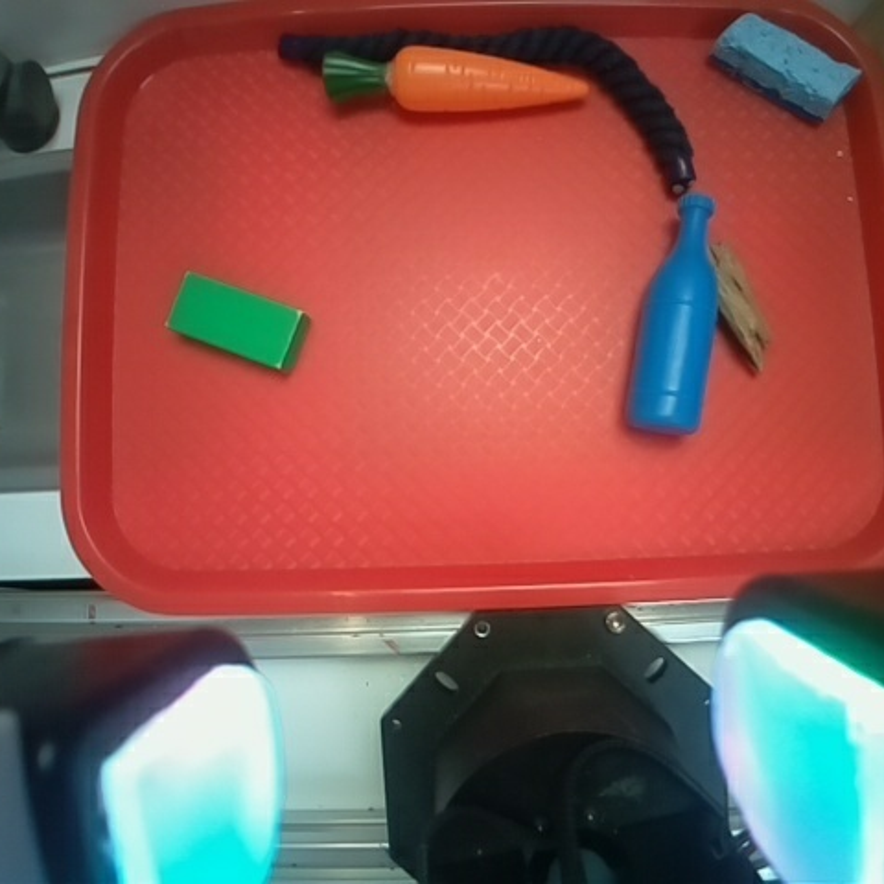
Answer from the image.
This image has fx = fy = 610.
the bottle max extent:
4 inches
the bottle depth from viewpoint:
10 inches
